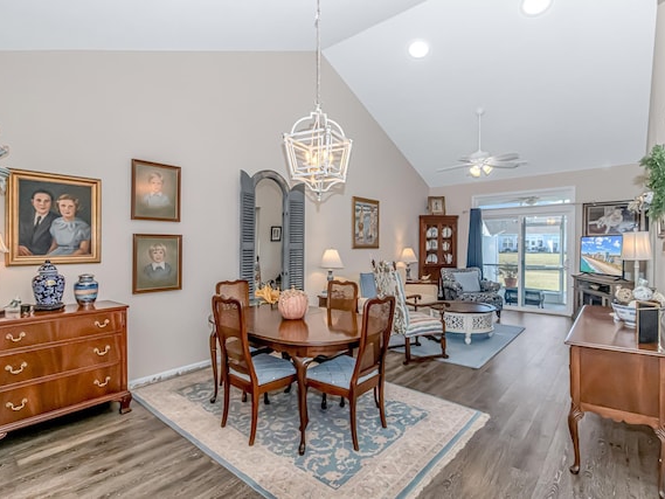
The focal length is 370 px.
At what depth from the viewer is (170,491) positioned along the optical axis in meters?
2.07

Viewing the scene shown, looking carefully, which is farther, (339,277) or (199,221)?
(339,277)

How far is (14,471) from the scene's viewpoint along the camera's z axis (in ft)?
7.30

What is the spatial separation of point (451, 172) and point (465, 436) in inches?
236

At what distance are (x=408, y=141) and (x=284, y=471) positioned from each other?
6.05 m

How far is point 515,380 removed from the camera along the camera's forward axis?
12.2 feet

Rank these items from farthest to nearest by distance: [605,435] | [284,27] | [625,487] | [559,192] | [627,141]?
[559,192]
[627,141]
[284,27]
[605,435]
[625,487]

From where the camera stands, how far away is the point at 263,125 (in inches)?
181

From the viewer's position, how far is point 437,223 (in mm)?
8007

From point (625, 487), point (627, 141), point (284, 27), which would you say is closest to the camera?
point (625, 487)

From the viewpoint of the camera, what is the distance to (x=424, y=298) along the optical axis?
602 cm

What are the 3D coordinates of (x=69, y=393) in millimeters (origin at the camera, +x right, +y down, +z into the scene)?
(-1934, 1057, 2690)

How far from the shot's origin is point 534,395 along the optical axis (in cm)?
336

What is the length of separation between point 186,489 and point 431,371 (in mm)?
2705

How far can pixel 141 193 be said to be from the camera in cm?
353

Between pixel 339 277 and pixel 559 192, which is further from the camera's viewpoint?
pixel 559 192

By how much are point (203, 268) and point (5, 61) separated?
2.34 m

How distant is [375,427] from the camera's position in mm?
2771

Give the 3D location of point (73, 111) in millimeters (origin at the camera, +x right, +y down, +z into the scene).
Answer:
(-2209, -1174, 3114)

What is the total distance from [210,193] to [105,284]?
141cm

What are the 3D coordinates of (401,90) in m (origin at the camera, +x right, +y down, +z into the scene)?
(1.07, -2.46, 5.69)

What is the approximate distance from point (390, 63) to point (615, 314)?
164 inches

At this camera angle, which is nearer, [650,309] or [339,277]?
[650,309]
